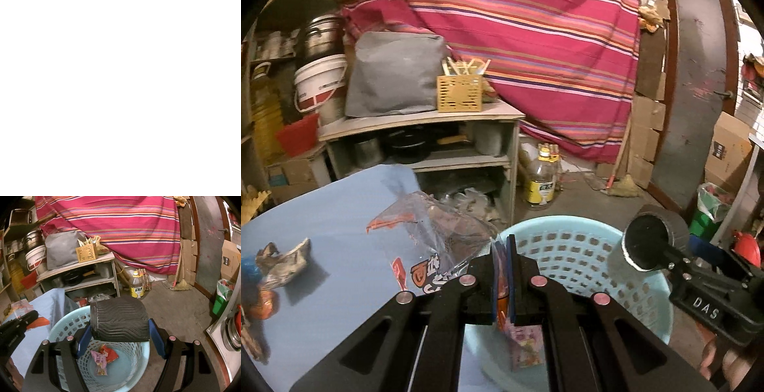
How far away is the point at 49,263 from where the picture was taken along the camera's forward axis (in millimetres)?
734

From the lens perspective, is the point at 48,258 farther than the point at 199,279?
No

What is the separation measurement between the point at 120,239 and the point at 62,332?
963 millimetres

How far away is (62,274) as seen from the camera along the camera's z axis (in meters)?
0.784

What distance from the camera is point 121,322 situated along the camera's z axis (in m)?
0.105

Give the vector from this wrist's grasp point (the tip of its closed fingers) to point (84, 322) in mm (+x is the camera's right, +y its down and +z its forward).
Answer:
(-118, 52, 141)

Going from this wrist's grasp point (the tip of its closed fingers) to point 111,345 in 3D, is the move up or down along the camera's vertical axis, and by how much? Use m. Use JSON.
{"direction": "down", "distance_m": 0.176}

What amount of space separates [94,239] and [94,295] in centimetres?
57.0

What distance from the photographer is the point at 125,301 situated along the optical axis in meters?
0.126

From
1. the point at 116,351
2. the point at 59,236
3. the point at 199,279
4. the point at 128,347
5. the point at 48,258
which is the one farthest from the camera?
the point at 199,279

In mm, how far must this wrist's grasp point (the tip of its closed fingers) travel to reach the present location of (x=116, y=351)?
294

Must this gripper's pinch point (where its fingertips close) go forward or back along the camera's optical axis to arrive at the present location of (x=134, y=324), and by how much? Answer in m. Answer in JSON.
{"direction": "back", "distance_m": 0.023}

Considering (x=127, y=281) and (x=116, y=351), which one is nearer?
(x=116, y=351)

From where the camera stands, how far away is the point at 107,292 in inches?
39.27

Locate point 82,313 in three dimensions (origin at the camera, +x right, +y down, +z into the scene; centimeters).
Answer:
(-11.4, 5.7, 25.8)

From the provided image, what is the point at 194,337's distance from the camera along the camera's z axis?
543 millimetres

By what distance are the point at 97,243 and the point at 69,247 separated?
9.66 inches

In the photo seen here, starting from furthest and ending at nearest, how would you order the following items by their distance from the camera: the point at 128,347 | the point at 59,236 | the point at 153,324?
the point at 59,236
the point at 128,347
the point at 153,324

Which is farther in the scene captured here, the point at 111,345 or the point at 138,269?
the point at 138,269

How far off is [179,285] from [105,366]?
1281 millimetres

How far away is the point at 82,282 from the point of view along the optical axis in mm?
806

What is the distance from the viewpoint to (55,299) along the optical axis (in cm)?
37.5

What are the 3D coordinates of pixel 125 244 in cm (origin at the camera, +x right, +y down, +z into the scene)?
(5.0, -53.9, 90.1)

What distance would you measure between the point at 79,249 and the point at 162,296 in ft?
3.301

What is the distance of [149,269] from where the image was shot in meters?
1.134

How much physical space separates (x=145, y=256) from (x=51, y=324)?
1.089 meters

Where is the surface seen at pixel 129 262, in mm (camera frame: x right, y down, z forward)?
(108, -390, 1059)
